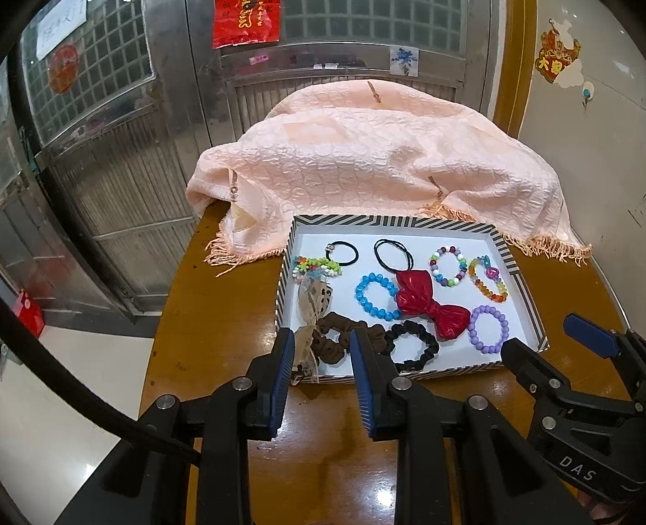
**Say whether pixel (119, 162) sits closer to the lens than pixel (476, 296) does.**
no

**Say whether pixel (495, 365) sits closer to the lens than pixel (238, 71) does.**
yes

**Say whether pixel (356, 66) sits closer to the lens than pixel (285, 452) does.**
no

**Please tell me the depth of pixel (115, 258) as seen from the camera. (Unit: cm)**
93.5 cm

**Estimate, in the real 3D scene, the distance from pixel (495, 365) to pixel (356, 66). (Unit: cm)**
67.2 cm

**How long would a straight line from pixel (285, 452) to pixel (119, 162) be, in cm?**
93.2 cm

